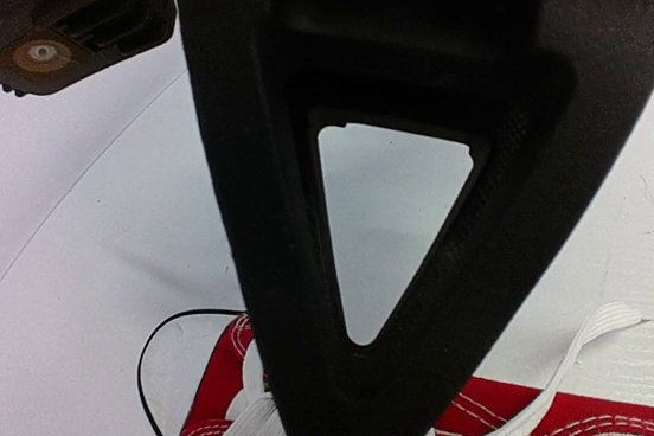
The sideways correction needed to align the end effector with the shoe at (569, 433) is 5 cm to the right.
The depth of the shoe at (569, 433) is 8 cm.
